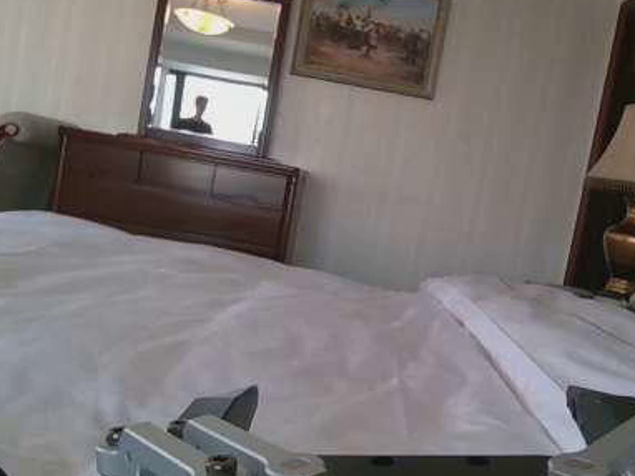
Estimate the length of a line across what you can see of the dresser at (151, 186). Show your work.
Physical size ≈ 114.4 cm
Opposite edges: (58, 169), (293, 213)
Apparent size = √((293 - 58)² + (213 - 169)²) = 239 px
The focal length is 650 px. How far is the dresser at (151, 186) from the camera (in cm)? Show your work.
Depth = focal length × physical size / apparent size = 650 × 114.4 / 239 = 311.1 cm
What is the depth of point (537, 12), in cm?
360.9
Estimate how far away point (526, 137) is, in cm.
366.9
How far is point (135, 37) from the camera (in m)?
3.525
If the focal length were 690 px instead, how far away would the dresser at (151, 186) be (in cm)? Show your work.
Depth = focal length × physical size / apparent size = 690 × 114.4 / 239 = 330.3 cm
